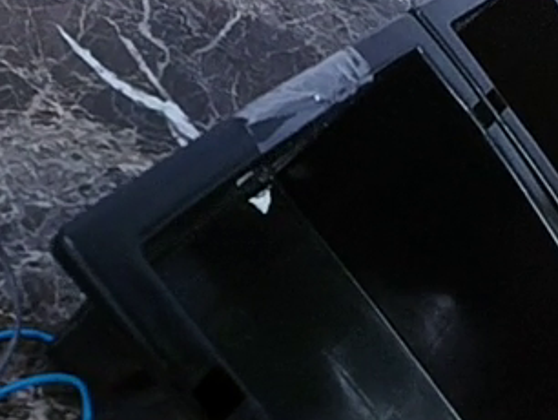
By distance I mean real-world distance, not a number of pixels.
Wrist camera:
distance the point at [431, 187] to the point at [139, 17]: 12.1 cm.
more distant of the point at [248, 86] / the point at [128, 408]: The point at [248, 86].
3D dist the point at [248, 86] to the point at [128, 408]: 13.5 cm.
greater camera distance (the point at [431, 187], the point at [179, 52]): The point at [179, 52].
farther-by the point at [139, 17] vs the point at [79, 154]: 3.5 cm.
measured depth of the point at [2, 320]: 15.2 cm.
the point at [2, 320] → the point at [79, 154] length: 5.7 cm.
